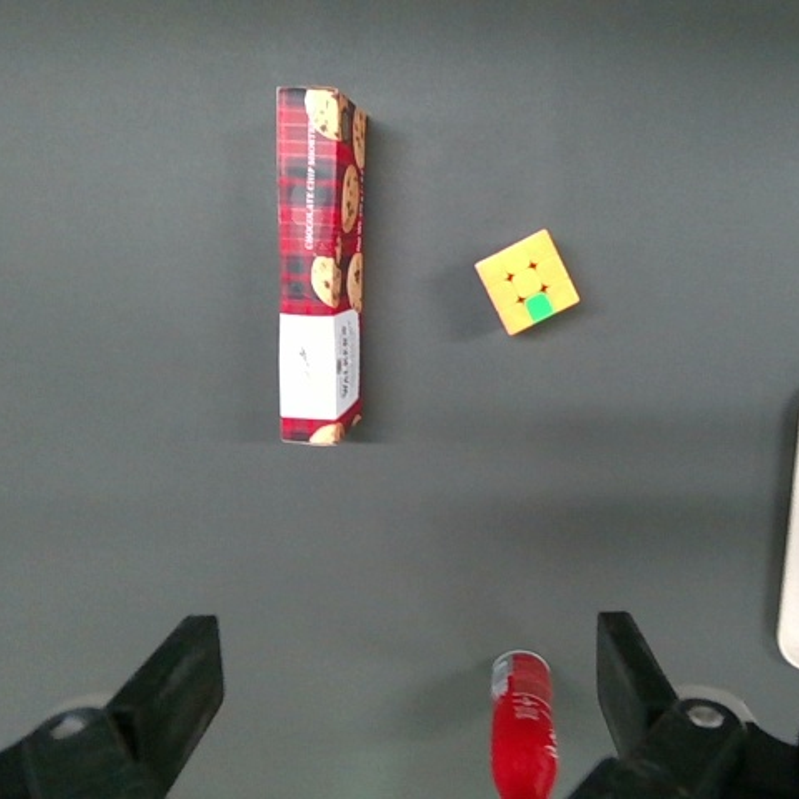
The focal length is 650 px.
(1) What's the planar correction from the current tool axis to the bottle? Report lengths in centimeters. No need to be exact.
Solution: Move the gripper 7 centimeters to the right and 23 centimeters down.
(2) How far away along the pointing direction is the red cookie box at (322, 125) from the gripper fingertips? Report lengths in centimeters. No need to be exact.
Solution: The red cookie box: 28 centimeters.
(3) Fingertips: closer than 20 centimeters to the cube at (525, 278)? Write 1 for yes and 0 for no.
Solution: 0
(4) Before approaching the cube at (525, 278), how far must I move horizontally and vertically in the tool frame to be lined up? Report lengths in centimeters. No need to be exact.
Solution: To line the gripper up with the cube at (525, 278) in its own frame, it should move 7 centimeters to the right and 9 centimeters up.
